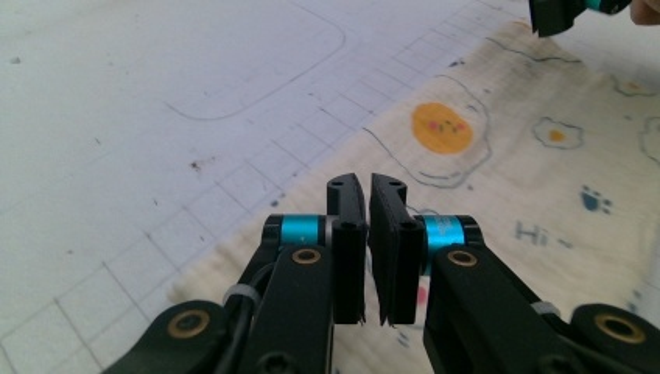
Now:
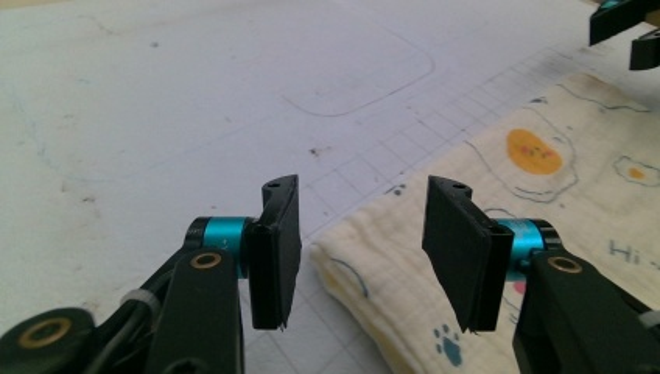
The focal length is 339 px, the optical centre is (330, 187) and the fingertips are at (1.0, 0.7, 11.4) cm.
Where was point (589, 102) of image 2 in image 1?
[515, 54]
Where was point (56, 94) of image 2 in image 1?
out of view
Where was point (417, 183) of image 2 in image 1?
[302, 187]
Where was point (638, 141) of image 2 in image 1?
[564, 96]
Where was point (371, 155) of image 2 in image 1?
[261, 158]
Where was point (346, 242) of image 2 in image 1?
[213, 275]
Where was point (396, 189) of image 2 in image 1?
[277, 198]
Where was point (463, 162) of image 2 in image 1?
[357, 152]
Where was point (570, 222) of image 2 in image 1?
[477, 206]
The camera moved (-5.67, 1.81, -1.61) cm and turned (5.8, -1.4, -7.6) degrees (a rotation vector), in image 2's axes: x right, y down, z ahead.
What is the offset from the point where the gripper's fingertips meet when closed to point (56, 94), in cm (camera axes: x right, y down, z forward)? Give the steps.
Match in image 1: out of view, so can't triangulate
Estimated depth: about 20.0 cm
Right of the camera = (x - centre x) * depth / focal length = (56 - 330) * 20.0 / 339 = -16.2 cm
Down from the camera = (y - centre y) * depth / focal length = (94 - 187) * 20.0 / 339 = -5.5 cm
Offset = (right, down, depth) - fingertips = (-16.2, -5.5, 20.0) - (1.0, 0.7, 11.4) = (-17.2, -6.2, 8.6) cm
Would closing now pinch that exact spot? no
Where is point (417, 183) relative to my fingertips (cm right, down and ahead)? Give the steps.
Match in image 1: (302, 187)
Lens distortion: small
With the camera's turn undone = (302, 187) rotated by (-5.8, 1.4, 7.6) degrees = (308, 218)
Parallax in x = 308 - 417 = -109 px
Pixels from centre = 308 - 330 = -22 px
Depth = (focal length * move right - pixels from centre * move ahead) / parallax = (339 * (-5.67) - (-22) * (-1.61)) / (-109) = (-1922.13 - 35.42) / (-109) = -1957.55 / (-109) = 18.0 cm
Right of the camera = (x - centre x) * depth / focal length = (417 - 330) * 18.0 / 339 = 4.6 cm
Down from the camera = (y - centre y) * depth / focal length = (183 - 187) * 18.0 / 339 = -0.2 cm
Offset = (right, down, depth) - fingertips = (4.6, -0.2, 18.0) - (1.0, 0.7, 11.4) = (3.6, -0.9, 6.6) cm
Would closing now pinch that exact spot? no
